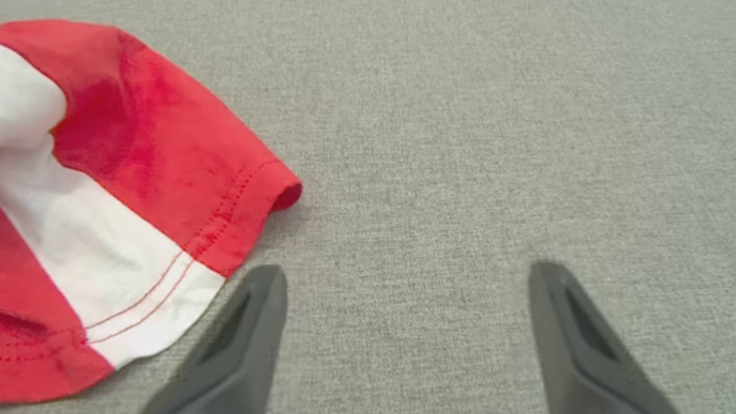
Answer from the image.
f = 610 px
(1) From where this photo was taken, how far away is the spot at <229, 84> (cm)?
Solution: 28.1 centimetres
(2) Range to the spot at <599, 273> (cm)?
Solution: 20.3 centimetres
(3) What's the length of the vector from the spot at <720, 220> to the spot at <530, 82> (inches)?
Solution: 4.2 inches
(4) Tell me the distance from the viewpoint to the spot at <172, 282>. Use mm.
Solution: 190 millimetres
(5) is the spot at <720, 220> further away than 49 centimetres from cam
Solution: No
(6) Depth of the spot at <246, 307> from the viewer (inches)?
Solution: 3.8 inches
